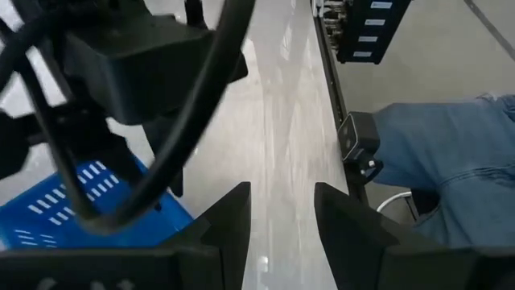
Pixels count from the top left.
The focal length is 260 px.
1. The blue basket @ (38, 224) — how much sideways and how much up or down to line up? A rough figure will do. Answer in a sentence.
Correction is 217 millimeters to the left and 94 millimeters down.
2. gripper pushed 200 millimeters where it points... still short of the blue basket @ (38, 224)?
No.
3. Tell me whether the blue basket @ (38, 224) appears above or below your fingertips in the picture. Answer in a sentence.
In the picture, the blue basket @ (38, 224) is below the fingertips.
